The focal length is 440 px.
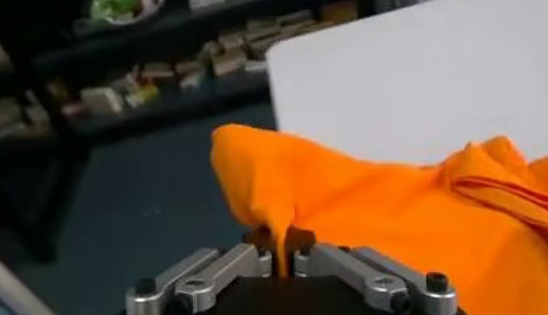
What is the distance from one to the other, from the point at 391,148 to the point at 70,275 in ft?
4.591

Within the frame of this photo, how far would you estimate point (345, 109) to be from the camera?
45.9cm

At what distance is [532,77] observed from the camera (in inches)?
16.68

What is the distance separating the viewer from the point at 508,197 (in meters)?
0.313

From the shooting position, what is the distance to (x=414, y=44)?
0.509 m

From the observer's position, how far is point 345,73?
19.84 inches

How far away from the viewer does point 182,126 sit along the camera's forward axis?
1.930 m

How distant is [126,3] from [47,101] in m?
0.524

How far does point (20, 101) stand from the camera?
6.505 ft

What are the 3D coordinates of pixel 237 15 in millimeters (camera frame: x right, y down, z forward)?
(-152, -593, 1803)

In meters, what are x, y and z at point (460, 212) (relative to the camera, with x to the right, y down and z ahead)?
(0.127, 0.037, 0.309)

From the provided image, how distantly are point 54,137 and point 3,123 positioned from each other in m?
0.362

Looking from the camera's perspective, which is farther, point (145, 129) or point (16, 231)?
point (145, 129)

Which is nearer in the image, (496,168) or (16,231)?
(496,168)

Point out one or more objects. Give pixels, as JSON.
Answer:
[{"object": "orange cloth", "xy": [466, 244]}]

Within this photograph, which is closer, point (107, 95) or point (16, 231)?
point (16, 231)

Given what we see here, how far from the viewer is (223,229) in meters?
1.462

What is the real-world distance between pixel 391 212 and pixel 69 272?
1461mm
